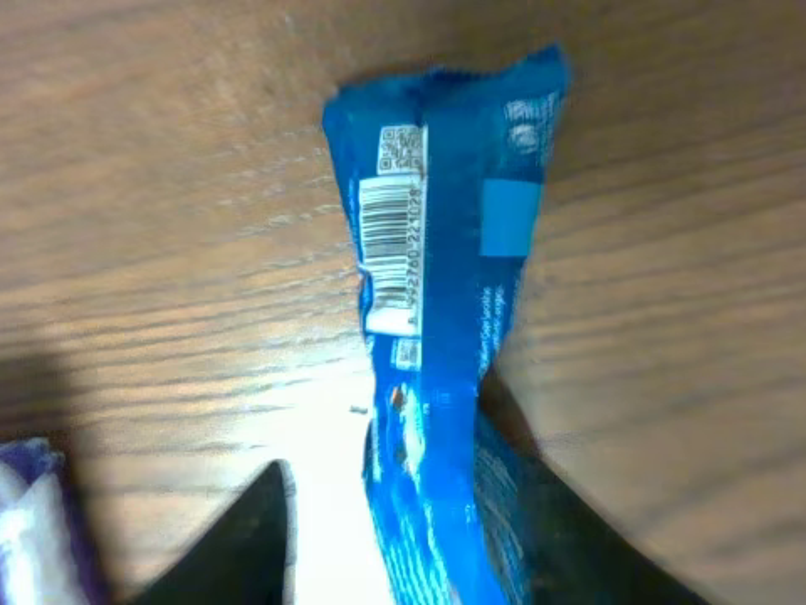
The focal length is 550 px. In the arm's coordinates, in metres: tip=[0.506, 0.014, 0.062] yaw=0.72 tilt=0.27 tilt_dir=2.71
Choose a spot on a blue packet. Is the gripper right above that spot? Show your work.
Blue packet: at (439, 135)
Spot straight below the gripper: (414, 372)
Error right in the image ≈ 0.007 m
Error up in the image ≈ 0.064 m
Image right, in the arm's axes = (cos(yaw), sin(yaw)) = (cos(0.72), sin(0.72)) = (0.752, 0.659)
Image up, in the arm's axes = (-sin(yaw), cos(yaw)) = (-0.659, 0.752)
Move = error right * image right + error up * image up = 0.007 * (0.752, 0.659) + 0.064 * (-0.659, 0.752) = (-0.037, 0.053) m
Goal = tip + move = (0.506, 0.014) + (-0.037, 0.053) = (0.469, 0.067) m
Distance to move = sqrt((-0.037)^2 + 0.053^2) = 0.065 m
Lined up (within 0.02 m)? 0.065 >= 0.02, so no
